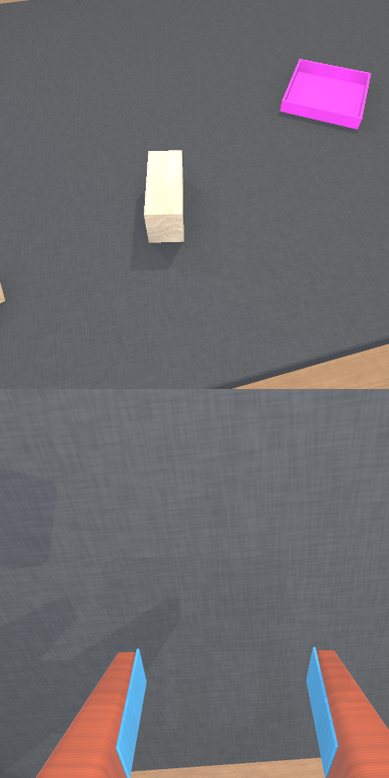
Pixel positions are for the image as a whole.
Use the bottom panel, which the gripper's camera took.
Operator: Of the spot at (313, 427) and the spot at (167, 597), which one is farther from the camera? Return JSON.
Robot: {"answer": "spot at (167, 597)"}
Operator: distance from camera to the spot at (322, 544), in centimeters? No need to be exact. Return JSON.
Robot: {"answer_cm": 17}
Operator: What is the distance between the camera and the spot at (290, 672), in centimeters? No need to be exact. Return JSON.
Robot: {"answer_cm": 22}
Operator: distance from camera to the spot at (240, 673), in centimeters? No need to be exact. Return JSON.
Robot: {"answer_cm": 23}
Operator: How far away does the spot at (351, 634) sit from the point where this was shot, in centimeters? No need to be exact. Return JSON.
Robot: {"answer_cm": 20}
